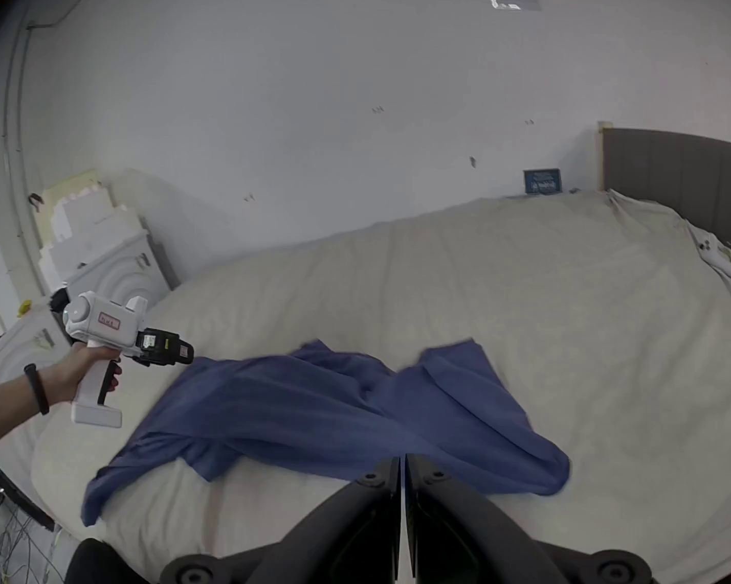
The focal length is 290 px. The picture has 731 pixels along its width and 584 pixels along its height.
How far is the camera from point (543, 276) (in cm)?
47.0

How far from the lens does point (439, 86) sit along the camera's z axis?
3.180 feet

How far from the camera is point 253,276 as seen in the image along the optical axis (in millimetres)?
932

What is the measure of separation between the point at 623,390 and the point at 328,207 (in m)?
1.21

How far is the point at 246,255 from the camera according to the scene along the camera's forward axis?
1.38 meters

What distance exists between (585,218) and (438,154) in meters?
0.65

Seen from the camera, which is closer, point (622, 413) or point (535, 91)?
point (622, 413)

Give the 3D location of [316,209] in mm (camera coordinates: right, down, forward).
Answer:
(-220, -364, 1256)

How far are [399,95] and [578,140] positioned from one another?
800 mm

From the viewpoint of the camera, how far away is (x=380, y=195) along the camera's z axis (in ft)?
3.94

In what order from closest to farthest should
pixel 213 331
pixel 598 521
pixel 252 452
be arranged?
pixel 598 521, pixel 252 452, pixel 213 331

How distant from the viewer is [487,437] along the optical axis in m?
0.23

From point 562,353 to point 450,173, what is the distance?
1006mm

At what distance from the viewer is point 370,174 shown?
1167mm

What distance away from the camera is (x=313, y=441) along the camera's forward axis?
267 mm

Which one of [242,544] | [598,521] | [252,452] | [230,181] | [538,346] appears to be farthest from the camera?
[230,181]

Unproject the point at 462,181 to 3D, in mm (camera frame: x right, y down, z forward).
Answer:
(392, -478, 1131)

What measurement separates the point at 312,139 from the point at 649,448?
52.90 inches

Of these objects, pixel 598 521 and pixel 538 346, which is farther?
pixel 538 346

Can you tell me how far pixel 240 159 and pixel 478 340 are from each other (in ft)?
4.20

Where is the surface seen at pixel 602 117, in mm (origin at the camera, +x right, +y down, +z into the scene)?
(1014, -854, 872)

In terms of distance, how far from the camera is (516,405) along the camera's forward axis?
0.811 feet

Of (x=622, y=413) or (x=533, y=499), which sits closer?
(x=533, y=499)
